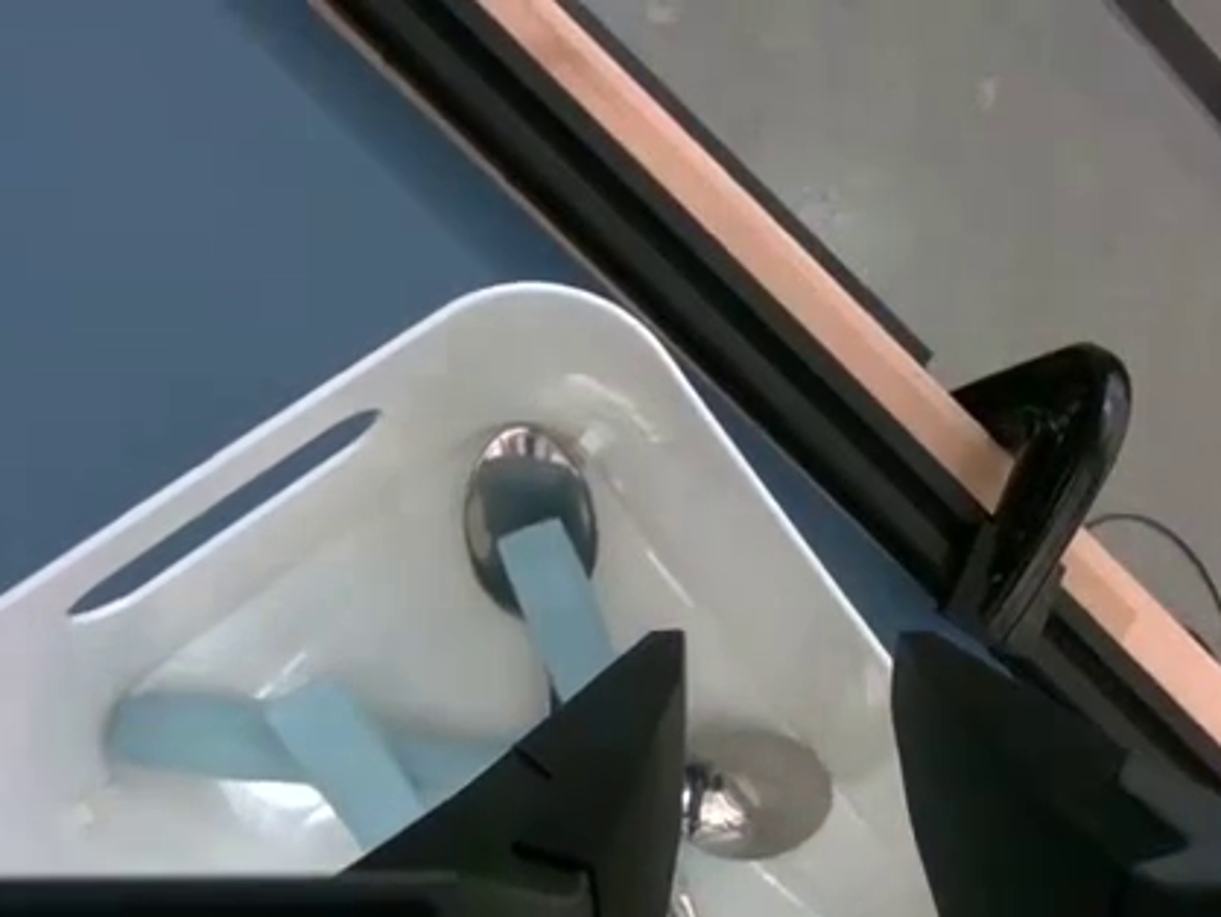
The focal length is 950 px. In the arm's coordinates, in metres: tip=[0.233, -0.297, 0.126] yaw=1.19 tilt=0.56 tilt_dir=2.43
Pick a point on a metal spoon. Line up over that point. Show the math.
Metal spoon: pixel (758, 778)
Spot straight below the gripper: (669, 683)
Error right in the picture ≈ 0.022 m
Error up in the picture ≈ -0.022 m
Picture right, in the arm's axes = (cos(yaw), sin(yaw)) = (cos(1.19), sin(1.19)) = (0.372, 0.928)
Picture up, in the arm's axes = (-sin(yaw), cos(yaw)) = (-0.928, 0.372)
Move = error right * picture right + error up * picture up = 0.022 * (0.372, 0.928) + (-0.022) * (-0.928, 0.372) = (0.029, 0.012) m
New position = tip + move = (0.233, -0.297) + (0.029, 0.012) = (0.262, -0.285) m
Distance to move = sqrt(0.029^2 + 0.012^2) = 0.031 m
Lined up before moving (within 0.02 m)? 0.031 >= 0.02, so no
